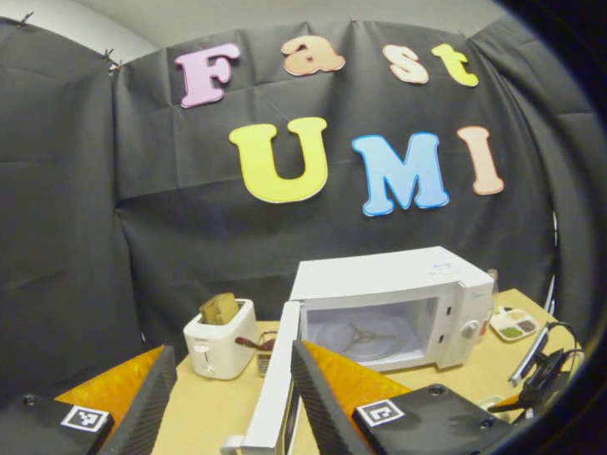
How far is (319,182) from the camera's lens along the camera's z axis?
3.061 feet

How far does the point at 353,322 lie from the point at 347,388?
68.2 cm

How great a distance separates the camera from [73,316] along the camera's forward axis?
554 mm

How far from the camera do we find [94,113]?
708mm

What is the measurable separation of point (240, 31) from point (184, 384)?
5.070 feet

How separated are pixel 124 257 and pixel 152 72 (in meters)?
0.928

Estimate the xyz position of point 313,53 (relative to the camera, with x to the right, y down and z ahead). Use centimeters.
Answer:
(10.9, -81.8, 89.5)

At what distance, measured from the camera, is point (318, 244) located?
3.105 feet

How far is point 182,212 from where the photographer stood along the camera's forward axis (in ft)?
2.904

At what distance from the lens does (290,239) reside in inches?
36.82

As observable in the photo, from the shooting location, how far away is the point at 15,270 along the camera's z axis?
38.0 centimetres

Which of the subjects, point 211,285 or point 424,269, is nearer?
point 424,269

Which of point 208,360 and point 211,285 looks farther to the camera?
point 211,285

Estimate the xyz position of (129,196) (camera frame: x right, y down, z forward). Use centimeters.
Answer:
(-64.0, -13.8, 83.0)

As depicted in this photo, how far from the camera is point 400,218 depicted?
0.959 metres

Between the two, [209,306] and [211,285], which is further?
[211,285]

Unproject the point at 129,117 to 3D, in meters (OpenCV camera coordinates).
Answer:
(-0.675, -0.536, 0.830)

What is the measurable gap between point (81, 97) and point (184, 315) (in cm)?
110.2

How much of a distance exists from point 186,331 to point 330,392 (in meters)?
0.579

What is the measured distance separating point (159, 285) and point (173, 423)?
65.1 cm

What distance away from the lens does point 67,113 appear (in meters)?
0.575

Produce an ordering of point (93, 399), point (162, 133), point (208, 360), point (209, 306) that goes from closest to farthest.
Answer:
1. point (93, 399)
2. point (208, 360)
3. point (209, 306)
4. point (162, 133)

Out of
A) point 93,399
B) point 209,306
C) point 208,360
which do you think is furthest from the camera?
point 209,306
